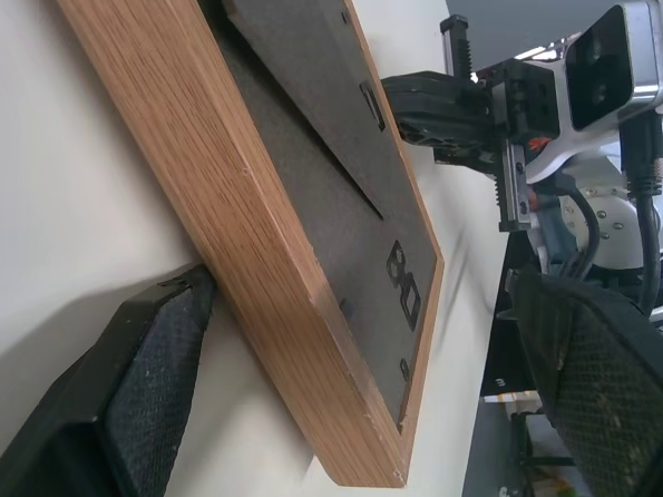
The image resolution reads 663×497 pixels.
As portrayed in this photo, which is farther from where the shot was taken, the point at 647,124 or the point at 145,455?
the point at 647,124

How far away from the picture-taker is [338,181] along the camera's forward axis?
120 mm

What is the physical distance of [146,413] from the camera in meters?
0.065

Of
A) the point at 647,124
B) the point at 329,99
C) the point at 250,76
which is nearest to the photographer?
the point at 250,76

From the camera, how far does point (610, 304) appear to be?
0.072 meters

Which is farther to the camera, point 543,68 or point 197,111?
point 543,68

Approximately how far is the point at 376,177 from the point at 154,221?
81 millimetres

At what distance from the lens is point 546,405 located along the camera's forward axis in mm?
85

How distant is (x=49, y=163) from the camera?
0.079m

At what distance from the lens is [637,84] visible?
6.63 inches

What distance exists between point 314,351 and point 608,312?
56 mm

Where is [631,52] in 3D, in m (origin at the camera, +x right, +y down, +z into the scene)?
(0.115, -0.075, 0.168)

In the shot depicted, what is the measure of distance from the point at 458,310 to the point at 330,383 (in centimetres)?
24.9

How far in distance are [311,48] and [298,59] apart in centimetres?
1.3

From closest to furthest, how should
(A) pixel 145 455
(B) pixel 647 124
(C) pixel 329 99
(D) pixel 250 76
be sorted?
(A) pixel 145 455, (D) pixel 250 76, (C) pixel 329 99, (B) pixel 647 124

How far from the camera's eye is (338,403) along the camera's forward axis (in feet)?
0.338

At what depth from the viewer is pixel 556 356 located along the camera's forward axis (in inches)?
3.17

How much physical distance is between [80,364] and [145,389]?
0.010 meters

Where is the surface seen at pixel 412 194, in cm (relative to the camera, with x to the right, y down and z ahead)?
(3.7, -2.5, 20.1)

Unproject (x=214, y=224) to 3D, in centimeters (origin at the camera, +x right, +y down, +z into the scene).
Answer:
(-2.3, -0.5, 8.8)

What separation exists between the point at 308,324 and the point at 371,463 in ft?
0.155

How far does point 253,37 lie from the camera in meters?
0.090
